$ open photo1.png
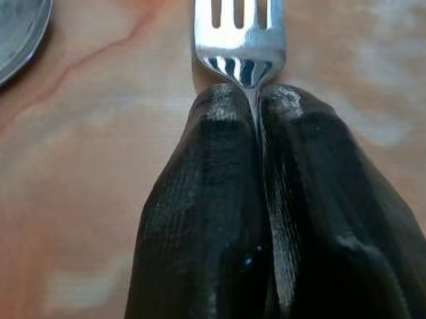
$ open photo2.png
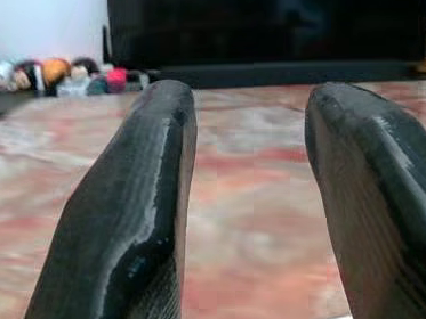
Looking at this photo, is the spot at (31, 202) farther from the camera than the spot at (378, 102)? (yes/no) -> yes
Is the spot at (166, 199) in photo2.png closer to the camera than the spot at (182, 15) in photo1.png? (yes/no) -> yes
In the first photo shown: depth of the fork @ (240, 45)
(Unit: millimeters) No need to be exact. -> 128
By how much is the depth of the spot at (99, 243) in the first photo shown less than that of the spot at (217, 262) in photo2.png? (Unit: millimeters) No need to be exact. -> 258
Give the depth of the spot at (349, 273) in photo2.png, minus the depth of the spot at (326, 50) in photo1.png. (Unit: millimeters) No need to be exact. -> -45
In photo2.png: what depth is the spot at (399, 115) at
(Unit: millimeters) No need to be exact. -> 76
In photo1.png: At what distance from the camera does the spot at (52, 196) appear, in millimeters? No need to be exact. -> 100
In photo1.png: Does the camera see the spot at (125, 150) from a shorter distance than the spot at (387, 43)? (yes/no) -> yes
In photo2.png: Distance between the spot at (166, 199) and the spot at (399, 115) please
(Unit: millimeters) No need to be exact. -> 41
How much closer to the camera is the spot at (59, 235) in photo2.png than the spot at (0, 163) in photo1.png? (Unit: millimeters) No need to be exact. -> 42
